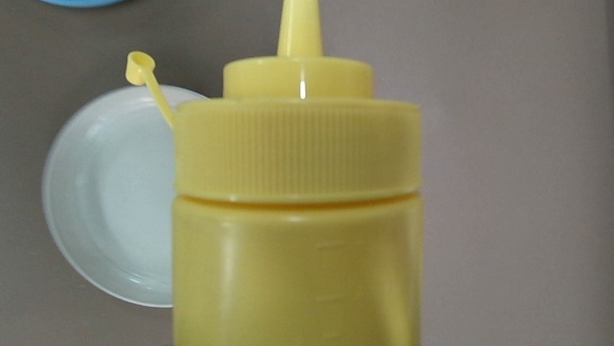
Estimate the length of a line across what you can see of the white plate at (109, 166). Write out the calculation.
Real size ≈ 17.7 cm
Edges: (105, 291), (110, 92)
Apparent size = √((110 − 105)² + (291 − 92)²) = 199 px
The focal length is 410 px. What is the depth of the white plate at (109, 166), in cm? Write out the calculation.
Distance = focal length × real size ÷ apparent size = 410 × 17.7 ÷ 199 = 36.5 cm
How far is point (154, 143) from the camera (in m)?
0.368
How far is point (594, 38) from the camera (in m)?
0.385
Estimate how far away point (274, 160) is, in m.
0.075
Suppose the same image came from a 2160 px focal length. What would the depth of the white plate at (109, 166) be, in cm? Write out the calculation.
Distance = focal length × real size ÷ apparent size = 2160 × 17.7 ÷ 199 = 192.1 cm
